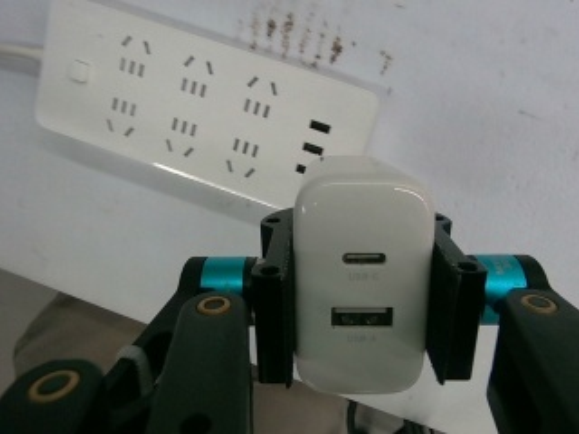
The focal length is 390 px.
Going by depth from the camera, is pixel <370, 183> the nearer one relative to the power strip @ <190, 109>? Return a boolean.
True
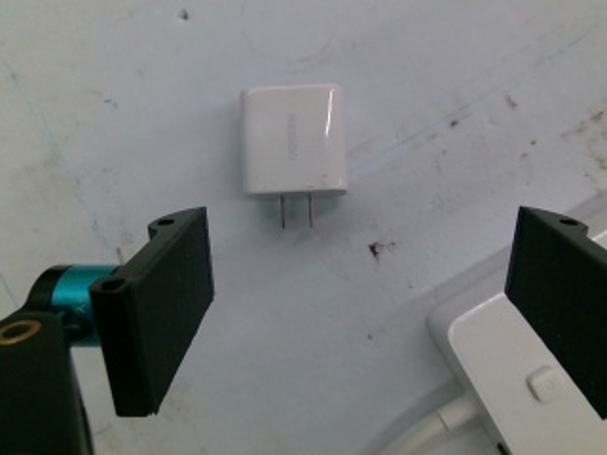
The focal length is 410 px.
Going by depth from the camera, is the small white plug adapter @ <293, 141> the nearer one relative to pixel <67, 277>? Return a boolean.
False
